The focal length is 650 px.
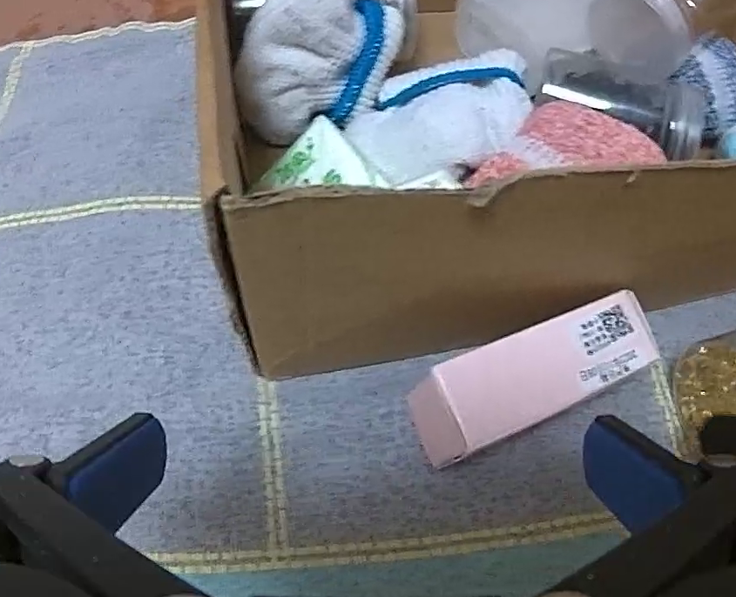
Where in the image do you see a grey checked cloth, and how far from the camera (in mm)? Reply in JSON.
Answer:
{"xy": [34, 292], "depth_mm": 241}

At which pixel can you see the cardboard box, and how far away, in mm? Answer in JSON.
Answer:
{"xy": [557, 240], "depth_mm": 174}

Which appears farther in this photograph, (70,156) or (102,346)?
(70,156)

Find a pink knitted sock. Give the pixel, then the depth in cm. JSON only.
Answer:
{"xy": [584, 136], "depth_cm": 21.8}

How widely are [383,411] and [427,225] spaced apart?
0.088m

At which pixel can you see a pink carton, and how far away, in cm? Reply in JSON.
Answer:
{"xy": [536, 379], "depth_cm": 19.1}

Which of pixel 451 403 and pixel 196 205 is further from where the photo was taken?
pixel 196 205

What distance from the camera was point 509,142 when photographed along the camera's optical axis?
240mm

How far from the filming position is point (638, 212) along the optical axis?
16.8 cm

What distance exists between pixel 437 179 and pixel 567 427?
0.104 metres

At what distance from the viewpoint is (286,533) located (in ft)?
0.666

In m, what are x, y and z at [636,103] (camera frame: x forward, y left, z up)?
(0.246, -0.112, 0.081)

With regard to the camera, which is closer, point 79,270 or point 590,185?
point 590,185

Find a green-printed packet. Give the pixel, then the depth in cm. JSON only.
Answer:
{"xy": [318, 162], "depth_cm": 24.2}

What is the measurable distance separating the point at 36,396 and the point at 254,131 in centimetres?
14.9

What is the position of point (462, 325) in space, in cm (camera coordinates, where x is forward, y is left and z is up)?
(21.3, -3.1, -0.9)

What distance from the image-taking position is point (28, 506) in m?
0.079

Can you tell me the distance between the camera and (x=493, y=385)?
189 mm

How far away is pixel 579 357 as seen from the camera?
0.196 metres

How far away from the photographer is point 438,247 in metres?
0.167

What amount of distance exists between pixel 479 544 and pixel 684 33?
231mm

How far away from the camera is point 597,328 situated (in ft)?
0.657
